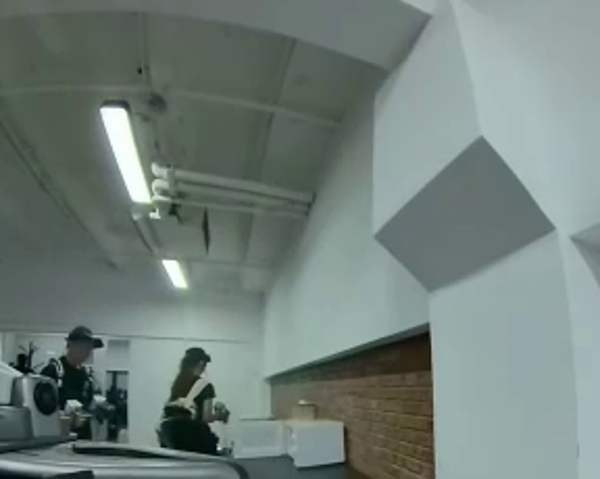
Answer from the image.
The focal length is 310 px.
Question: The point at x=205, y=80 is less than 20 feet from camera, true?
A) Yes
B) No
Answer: A

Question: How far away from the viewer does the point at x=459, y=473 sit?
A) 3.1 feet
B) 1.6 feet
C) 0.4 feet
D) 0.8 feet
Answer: B

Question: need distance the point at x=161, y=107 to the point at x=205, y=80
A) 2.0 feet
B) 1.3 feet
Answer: B

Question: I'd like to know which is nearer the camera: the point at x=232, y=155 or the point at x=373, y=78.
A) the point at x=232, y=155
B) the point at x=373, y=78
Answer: B

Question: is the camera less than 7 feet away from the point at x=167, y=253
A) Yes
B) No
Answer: B

